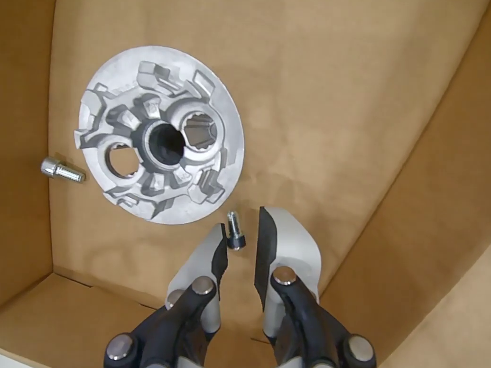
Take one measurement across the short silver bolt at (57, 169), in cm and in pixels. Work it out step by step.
Real size ≈ 2.7 cm
Endpoints: (41, 164), (85, 179)
Apparent size = √((85 − 41)² + (179 − 164)²) = 46 px
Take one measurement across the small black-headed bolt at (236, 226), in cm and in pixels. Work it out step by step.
Real size ≈ 2.0 cm
Endpoints: (236, 211), (236, 251)
Apparent size = 251 − 211 = 40 px
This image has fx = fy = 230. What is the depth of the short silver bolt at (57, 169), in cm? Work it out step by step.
Depth = focal length × real size ÷ apparent size = 230 × 2.7 ÷ 46 = 13.5 cm
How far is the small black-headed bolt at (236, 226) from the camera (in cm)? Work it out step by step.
Depth = focal length × real size ÷ apparent size = 230 × 2.0 ÷ 40 = 11.5 cm
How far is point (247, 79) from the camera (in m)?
0.117
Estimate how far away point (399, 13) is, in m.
0.101
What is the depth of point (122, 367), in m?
0.062
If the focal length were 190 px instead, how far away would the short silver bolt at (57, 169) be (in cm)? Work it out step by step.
Depth = focal length × real size ÷ apparent size = 190 × 2.7 ÷ 46 = 11.2 cm
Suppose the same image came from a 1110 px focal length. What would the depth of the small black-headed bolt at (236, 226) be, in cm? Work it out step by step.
Depth = focal length × real size ÷ apparent size = 1110 × 2.0 ÷ 40 = 55.5 cm
